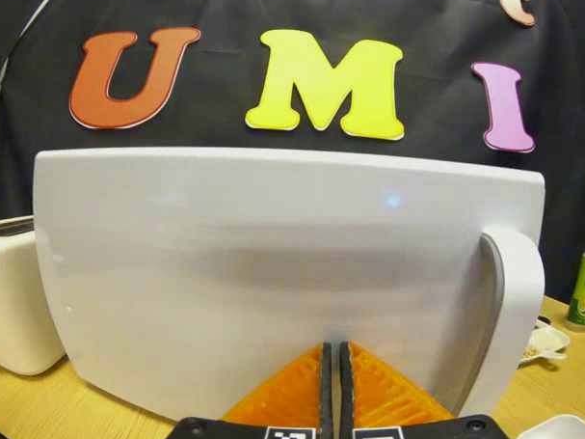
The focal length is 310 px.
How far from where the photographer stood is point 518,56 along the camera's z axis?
554mm

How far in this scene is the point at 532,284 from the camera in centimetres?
10.8

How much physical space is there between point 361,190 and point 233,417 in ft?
0.384

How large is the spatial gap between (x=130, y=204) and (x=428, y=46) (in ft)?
2.425

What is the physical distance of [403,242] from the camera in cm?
13.7

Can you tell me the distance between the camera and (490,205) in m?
0.132

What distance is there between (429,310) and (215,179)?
0.128 metres

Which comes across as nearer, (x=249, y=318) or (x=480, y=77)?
(x=249, y=318)

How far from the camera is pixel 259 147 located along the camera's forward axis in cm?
58.5

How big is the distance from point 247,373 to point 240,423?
0.262 ft

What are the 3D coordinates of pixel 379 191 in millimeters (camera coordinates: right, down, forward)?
(39, -14, 136)

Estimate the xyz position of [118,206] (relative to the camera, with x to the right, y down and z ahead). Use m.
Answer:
(-0.093, -0.007, 0.145)

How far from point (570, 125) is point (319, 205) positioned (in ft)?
2.952

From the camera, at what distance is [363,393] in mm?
94

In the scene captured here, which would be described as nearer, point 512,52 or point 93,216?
point 93,216

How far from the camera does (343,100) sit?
582 millimetres

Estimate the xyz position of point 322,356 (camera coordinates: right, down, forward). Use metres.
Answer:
(0.012, 0.071, 0.129)

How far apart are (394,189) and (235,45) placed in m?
0.620

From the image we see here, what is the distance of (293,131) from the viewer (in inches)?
23.03

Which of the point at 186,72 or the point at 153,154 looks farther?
the point at 186,72

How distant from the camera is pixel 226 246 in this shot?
0.143 m
